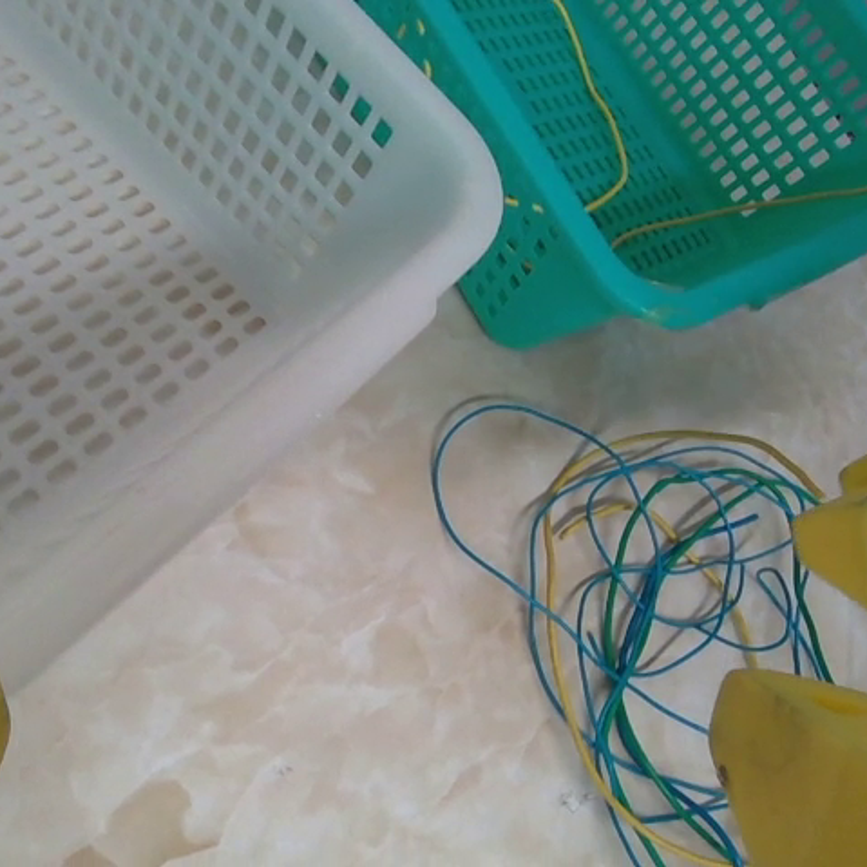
gap between jaw tips and the white basket seen at (109, 239)? A rough figure will do.
24 cm
If the end effector travels 18 cm straight along where it's pointed, does it stop short of the teal basket seen at (746, 100)? (yes/no)
Yes
How far is the teal basket seen at (746, 100) displaced vertically from the end effector's aim, in the end effector frame? A rough figure will do.
Up: 7 cm
How far left/right must the TCP travel to sit in line with the teal basket seen at (746, 100)? A rough figure will do.
Right: 21 cm
